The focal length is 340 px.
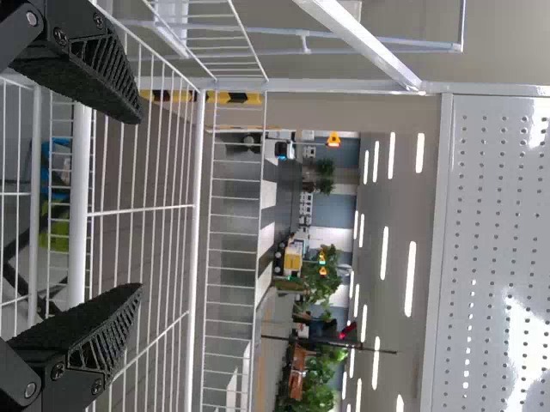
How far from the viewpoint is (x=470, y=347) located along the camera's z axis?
0.463 metres

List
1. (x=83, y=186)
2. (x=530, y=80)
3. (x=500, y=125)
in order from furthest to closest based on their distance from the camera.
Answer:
(x=530, y=80)
(x=500, y=125)
(x=83, y=186)

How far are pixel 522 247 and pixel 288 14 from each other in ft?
4.571

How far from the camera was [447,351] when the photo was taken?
466mm

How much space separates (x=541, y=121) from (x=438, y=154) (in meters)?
0.139

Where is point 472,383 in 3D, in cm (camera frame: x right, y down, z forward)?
(27.4, 25.1, 46.3)

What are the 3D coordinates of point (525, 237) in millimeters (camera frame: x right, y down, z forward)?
(339, 47, 451)

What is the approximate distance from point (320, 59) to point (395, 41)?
0.364m

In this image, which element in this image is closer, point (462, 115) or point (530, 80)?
point (462, 115)

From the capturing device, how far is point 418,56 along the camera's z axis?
1.395 meters

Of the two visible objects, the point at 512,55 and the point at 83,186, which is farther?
the point at 512,55

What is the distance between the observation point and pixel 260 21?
1502mm

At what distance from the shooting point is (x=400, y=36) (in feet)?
4.620

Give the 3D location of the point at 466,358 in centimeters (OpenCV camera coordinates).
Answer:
(26.6, 21.6, 46.3)

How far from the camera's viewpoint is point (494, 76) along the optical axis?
1.359 m

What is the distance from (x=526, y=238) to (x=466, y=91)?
0.705 ft

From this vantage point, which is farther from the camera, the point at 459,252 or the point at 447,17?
the point at 447,17

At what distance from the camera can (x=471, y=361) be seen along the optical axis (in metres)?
0.463

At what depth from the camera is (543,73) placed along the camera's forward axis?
1.331 metres

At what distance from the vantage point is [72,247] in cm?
25.6

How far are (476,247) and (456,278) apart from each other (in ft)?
0.166

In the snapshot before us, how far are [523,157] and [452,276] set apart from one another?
0.187m

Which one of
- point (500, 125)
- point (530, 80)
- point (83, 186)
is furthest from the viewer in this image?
point (530, 80)
